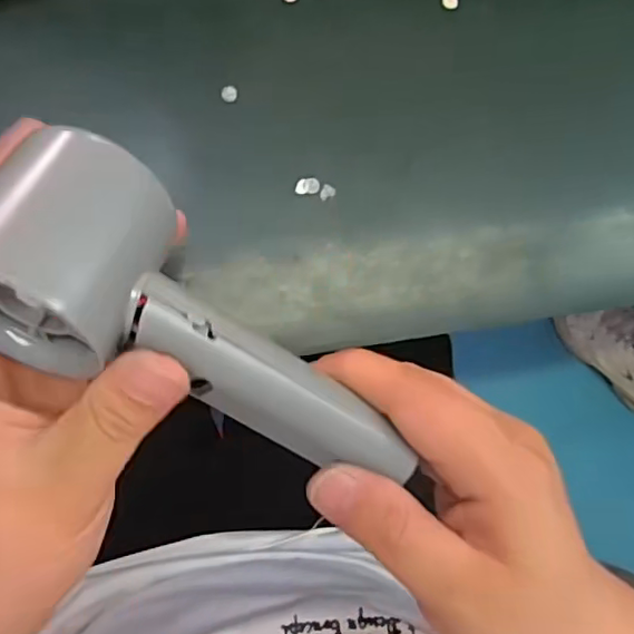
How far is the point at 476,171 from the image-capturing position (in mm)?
341

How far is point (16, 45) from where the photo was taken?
297 mm

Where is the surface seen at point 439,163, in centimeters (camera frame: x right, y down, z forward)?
(6.2, -7.8, 33.7)

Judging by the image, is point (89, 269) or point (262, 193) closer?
point (89, 269)

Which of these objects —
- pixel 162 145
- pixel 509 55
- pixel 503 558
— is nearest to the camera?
pixel 503 558

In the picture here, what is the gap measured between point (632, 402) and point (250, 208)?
3.491 ft

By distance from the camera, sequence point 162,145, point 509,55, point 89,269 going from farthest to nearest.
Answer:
point 509,55, point 162,145, point 89,269

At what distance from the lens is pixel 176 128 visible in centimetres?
30.7

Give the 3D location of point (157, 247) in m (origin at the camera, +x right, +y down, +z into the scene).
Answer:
(-0.049, -0.021, 0.202)

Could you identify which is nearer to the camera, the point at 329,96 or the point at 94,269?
the point at 94,269

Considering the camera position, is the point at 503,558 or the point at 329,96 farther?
the point at 329,96

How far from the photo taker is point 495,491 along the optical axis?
211 mm

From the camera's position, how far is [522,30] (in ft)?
1.139

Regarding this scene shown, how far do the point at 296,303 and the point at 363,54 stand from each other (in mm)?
129

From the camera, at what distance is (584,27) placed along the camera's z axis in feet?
1.163

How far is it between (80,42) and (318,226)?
138 millimetres

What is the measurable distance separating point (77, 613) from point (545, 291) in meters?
0.330

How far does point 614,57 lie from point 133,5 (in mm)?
251

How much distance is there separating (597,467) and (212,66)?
129.1cm

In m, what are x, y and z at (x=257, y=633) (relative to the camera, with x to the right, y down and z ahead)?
(-0.030, 0.160, 0.336)

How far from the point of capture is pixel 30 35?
29.8cm

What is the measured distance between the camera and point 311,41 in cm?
32.4

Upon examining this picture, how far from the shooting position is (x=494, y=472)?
0.212m
